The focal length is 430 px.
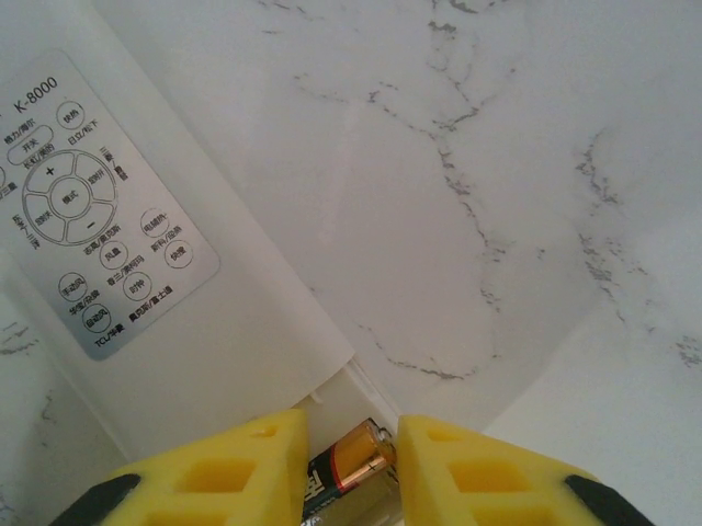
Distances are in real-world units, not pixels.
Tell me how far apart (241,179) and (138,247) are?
3.0cm

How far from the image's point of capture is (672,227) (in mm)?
106

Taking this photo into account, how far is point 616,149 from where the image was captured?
10.7cm

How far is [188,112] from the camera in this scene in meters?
0.110

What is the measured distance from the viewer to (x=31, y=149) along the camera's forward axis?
9.8 cm

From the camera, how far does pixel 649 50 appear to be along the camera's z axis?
107mm

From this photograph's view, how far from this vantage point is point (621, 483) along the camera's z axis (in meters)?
0.106

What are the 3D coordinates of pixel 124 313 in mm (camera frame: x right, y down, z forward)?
(-51, 11, 96)

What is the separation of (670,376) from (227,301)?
0.357 feet

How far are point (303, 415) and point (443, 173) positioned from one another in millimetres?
66

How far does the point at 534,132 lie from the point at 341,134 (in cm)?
4.8

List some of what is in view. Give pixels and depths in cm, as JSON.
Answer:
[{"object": "remote control", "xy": [242, 363], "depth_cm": 9.5}, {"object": "grey label", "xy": [104, 209], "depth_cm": 9.7}, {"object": "battery", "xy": [342, 466], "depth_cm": 9.1}]

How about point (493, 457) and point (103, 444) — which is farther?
point (103, 444)

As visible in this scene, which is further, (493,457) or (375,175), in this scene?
(375,175)

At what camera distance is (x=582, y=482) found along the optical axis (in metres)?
0.061

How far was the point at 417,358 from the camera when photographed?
108 millimetres

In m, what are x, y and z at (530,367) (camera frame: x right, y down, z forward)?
(0.045, 0.025, 0.107)
